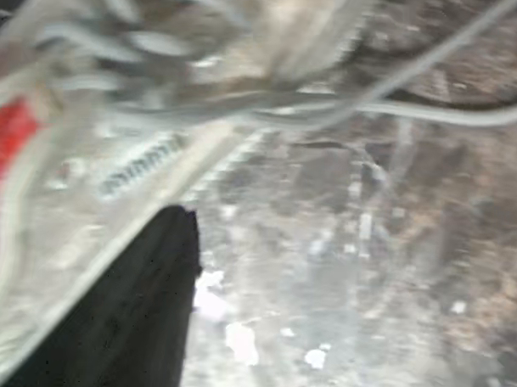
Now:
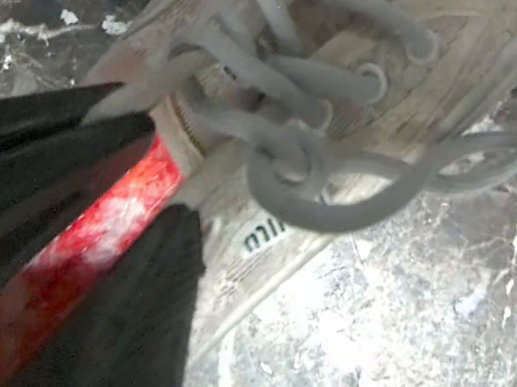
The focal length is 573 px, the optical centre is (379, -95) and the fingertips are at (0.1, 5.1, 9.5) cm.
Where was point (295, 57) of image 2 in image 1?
[139, 31]
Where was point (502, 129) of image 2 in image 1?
[340, 96]
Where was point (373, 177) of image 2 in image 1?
[211, 119]
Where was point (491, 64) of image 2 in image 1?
[305, 32]
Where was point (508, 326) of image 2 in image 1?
[351, 259]
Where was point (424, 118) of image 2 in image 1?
[252, 74]
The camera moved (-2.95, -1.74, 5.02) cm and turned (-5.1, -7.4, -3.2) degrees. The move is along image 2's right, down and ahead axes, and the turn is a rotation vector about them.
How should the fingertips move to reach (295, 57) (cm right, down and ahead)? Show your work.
Same point in image 1: (139, 31)
Lens distortion: small
Corrected for the turn = (139, 31) rotated by (5.1, 7.4, 3.2) degrees = (220, -37)
Shift in y = -37 - 57 = -94 px
Pixels from centre = -37 - (-95) = 58 px
Depth = (focal length · move down - pixels from centre · move ahead) / shift = (573 · (-1.74) - 58 · 5.02) / (-94) = (-997.02 - 291.16) / (-94) = -1288.18 / (-94) = 13.7 cm
Right of the camera ≈ -2.0 cm
Down from the camera ≈ 3.4 cm
Offset = (right, down, depth) - fingertips = (-2.0, 3.4, 13.7) - (0.1, 5.1, 9.5) = (-2.1, -1.7, 4.2) cm
Is that point where the fingertips would close? no
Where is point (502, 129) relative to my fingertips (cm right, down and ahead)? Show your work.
Same point in image 1: (340, 96)
Lens distortion: small
Corrected for the turn = (340, 96) rotated by (5.1, 7.4, 3.2) degrees = (405, 40)
Shift in x = 405 - 502 = -97 px
Pixels from centre = 405 - 379 = 26 px
Depth = (focal length · move right - pixels from centre · move ahead) / shift = (573 · (-2.95) - 26 · 5.02) / (-97) = (-1690.35 - 130.52) / (-97) = -1820.87 / (-97) = 18.8 cm
Right of the camera ≈ 4.1 cm
Down from the camera ≈ 6.8 cm
Offset = (right, down, depth) - fingertips = (4.1, 6.8, 18.8) - (0.1, 5.1, 9.5) = (4.0, 1.7, 9.3) cm
Is that point where the fingertips would close? no
